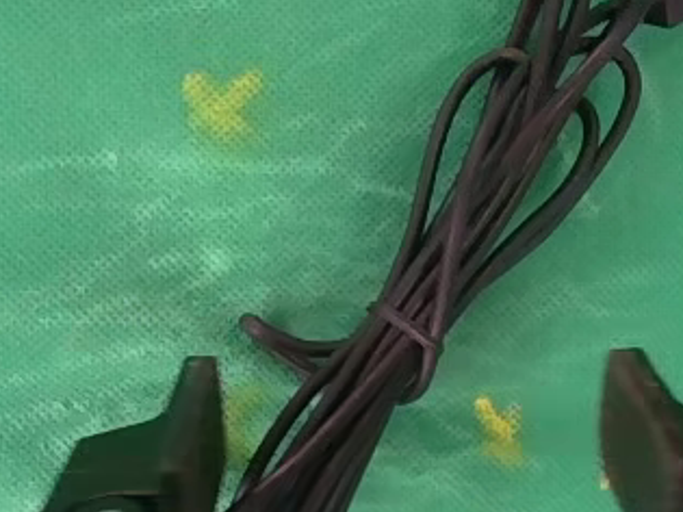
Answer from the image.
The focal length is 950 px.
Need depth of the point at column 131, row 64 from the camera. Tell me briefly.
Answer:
Estimated at 17.5 cm.
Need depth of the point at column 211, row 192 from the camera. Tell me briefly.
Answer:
Estimated at 17.9 cm.
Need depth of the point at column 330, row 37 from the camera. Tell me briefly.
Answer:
Estimated at 18.0 cm.
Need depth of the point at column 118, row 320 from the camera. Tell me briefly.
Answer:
Estimated at 17.8 cm.
